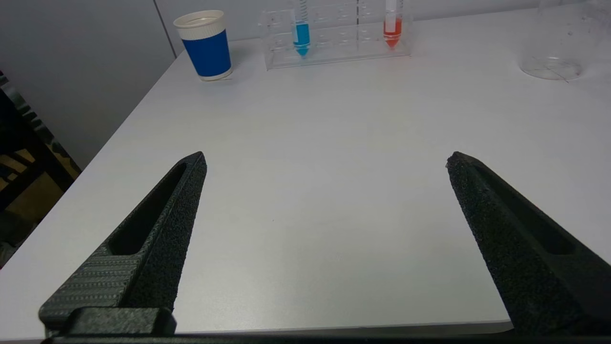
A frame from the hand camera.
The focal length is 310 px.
[request] What's the camera's distance to the spot at (108, 64)?
[reply] Maybe 72.0 cm.
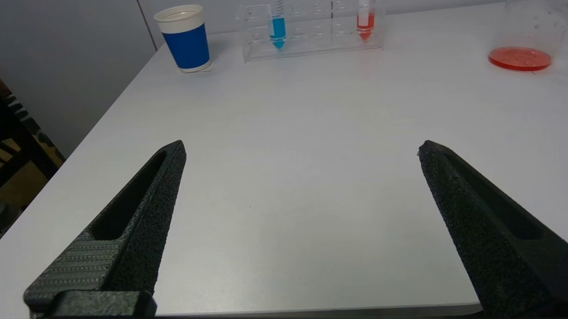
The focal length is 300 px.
[request] What's the camera's distance to the spot at (430, 200)?
[reply] Maybe 25.9 cm.
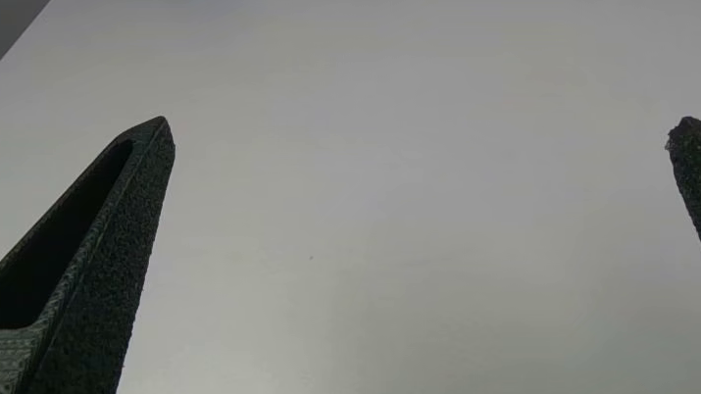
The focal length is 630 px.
[request] What's the camera's distance to the spot at (557, 249)?
[reply] Maybe 26.3 cm.
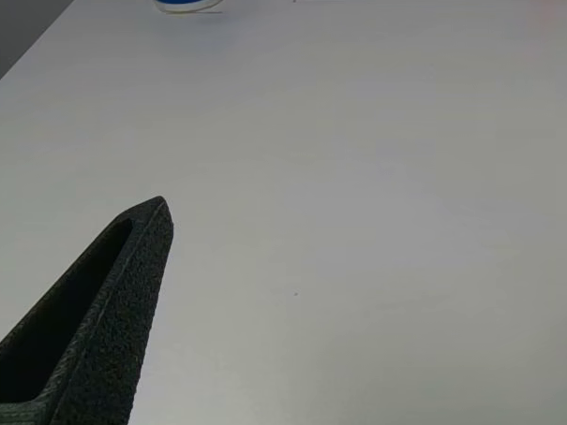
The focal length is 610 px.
[request] What's the camera's distance to the spot at (193, 353)?
[reply] Maybe 26.4 cm.
